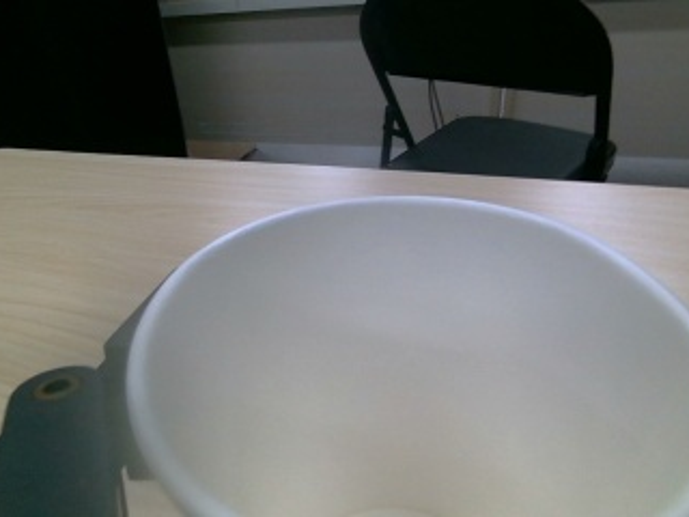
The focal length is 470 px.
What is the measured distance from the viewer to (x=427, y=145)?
3.414 feet

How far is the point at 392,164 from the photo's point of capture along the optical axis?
97.8 centimetres

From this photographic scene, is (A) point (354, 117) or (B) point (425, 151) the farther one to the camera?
(A) point (354, 117)

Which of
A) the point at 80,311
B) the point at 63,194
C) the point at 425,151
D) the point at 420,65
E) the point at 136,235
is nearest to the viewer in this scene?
the point at 80,311

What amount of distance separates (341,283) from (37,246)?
0.343 meters

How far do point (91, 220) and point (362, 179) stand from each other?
223 millimetres

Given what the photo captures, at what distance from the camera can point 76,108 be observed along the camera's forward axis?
43.85 inches

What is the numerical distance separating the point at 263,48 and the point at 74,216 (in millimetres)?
1280

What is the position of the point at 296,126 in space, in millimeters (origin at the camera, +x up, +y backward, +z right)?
(456, -1608, -167)

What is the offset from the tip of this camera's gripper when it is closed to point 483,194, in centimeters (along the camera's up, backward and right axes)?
(5.5, -24.5, 9.8)

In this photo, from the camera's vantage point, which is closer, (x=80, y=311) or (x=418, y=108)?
(x=80, y=311)

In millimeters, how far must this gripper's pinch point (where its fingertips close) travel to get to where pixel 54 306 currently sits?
252

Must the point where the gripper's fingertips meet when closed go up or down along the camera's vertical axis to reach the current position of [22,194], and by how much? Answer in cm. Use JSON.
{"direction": "up", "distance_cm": 6.6}

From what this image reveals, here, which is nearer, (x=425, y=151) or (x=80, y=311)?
(x=80, y=311)

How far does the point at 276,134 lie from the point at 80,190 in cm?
127.6

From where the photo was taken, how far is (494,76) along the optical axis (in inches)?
31.09

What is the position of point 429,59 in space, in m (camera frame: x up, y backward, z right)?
(0.358, -0.839, 0.153)

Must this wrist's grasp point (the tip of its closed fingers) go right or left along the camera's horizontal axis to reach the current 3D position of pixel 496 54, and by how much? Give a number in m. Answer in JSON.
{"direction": "right", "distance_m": 0.237}

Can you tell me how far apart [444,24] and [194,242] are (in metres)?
0.625

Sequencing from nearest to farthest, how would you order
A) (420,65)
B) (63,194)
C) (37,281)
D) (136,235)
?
(37,281), (136,235), (63,194), (420,65)

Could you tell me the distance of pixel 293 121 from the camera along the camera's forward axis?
1.602m

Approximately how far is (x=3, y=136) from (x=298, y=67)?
2.775 ft

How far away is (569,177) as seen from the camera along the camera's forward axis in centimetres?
85.0

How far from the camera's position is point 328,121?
5.129 ft

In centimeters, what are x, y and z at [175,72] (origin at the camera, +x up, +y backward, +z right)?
(65.9, -164.2, -59.7)

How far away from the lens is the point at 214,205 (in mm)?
378

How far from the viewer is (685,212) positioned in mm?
315
